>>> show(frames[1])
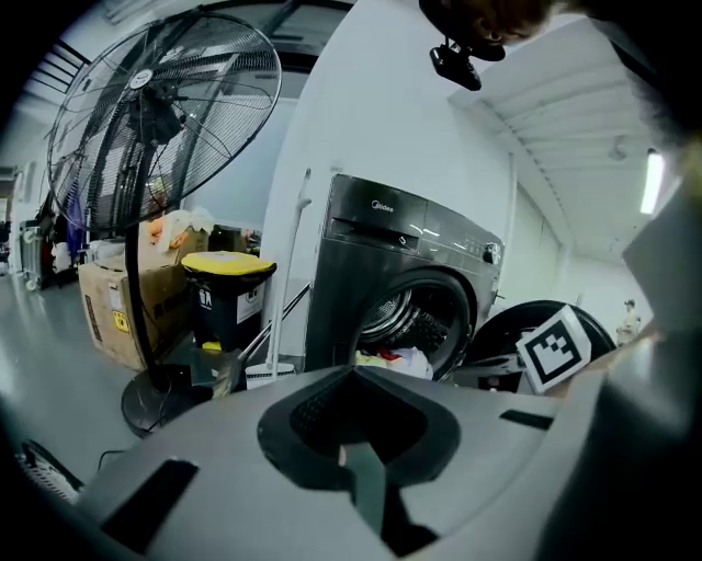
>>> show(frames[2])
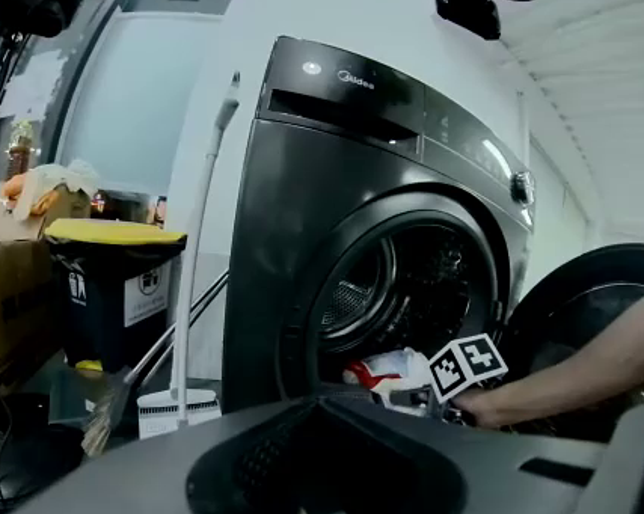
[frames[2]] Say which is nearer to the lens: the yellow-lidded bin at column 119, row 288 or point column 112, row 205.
The yellow-lidded bin at column 119, row 288
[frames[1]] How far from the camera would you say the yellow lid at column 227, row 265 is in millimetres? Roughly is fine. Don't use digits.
Six hundred ten millimetres
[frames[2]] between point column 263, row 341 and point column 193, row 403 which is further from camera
Point column 193, row 403
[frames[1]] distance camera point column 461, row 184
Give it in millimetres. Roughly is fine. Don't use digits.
One thousand ninety-five millimetres
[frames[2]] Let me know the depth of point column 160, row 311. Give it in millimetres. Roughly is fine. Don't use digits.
Seven hundred six millimetres
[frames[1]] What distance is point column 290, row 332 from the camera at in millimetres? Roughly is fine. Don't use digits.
Eight hundred ninety-four millimetres
